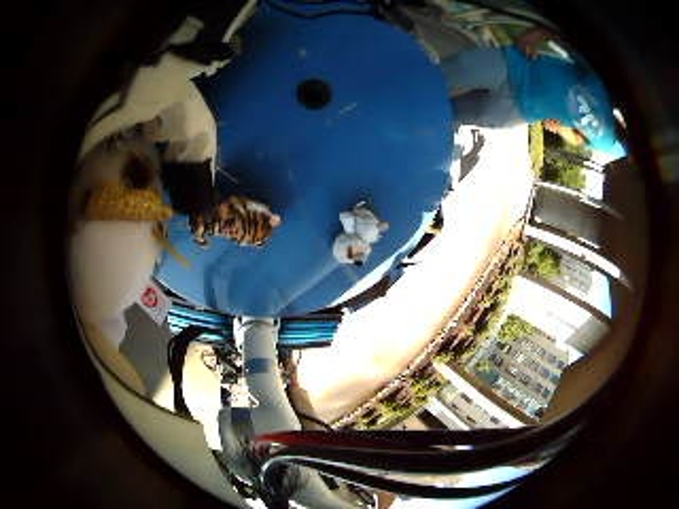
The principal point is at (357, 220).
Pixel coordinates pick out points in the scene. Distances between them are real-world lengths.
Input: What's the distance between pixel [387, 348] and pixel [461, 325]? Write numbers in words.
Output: eleven feet
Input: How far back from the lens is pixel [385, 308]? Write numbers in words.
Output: seven feet
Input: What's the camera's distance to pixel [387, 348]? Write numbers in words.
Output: eight feet
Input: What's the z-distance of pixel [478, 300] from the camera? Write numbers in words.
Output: fourteen feet
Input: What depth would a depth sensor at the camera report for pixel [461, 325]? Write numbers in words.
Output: thirteen feet
